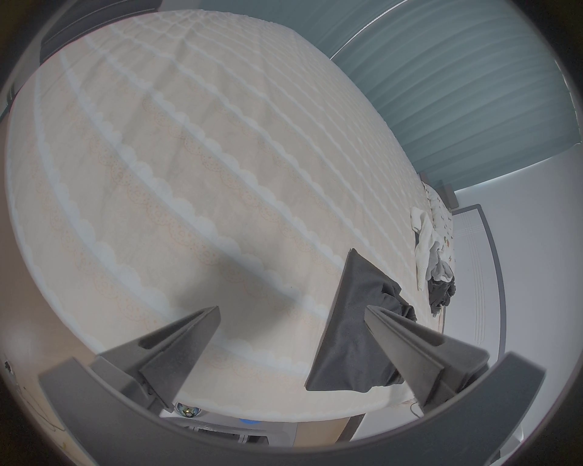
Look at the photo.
What distance separates the spot at pixel (410, 157) from the camera? Measure in cm.
Answer: 120.0
What distance separates the spot at pixel (208, 121) from the camera? Measure in cm.
Answer: 15.8
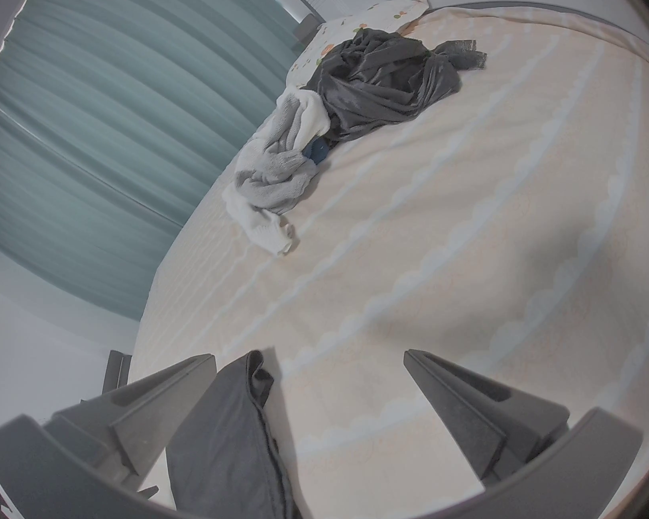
What distance separates the spot at pixel (463, 388) from the camera? Measure in cm.
Answer: 5.7
What distance separates the spot at pixel (231, 299) from the camera? Measure in cm.
Answer: 32.9
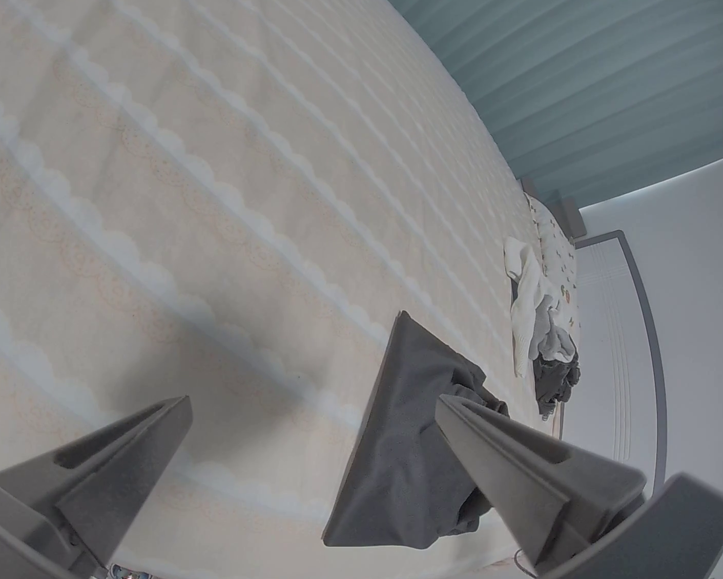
What distance separates the spot at pixel (373, 68) from the camera? Measure in cm.
Answer: 37.3
What distance separates the spot at pixel (478, 345) from the camera? Measure in cm.
Answer: 40.8
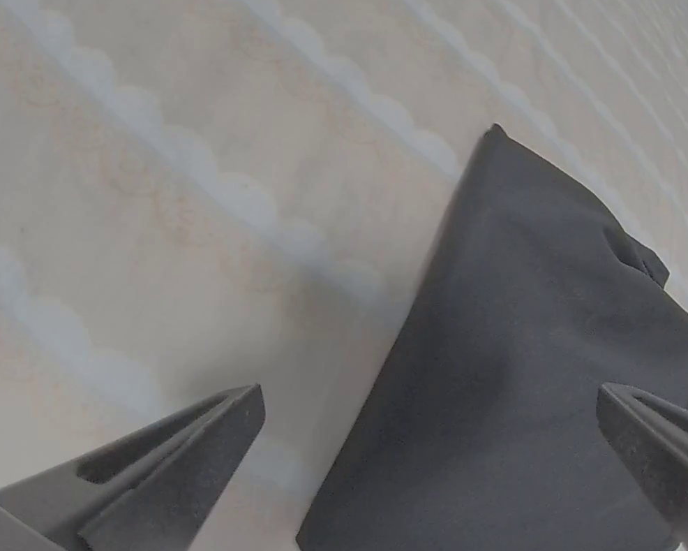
What distance separates the spot at pixel (493, 408) from the camera? Measure in cm.
Answer: 14.6
What distance separates the spot at pixel (315, 442) from the camera? Measure in cm.
Answer: 13.8
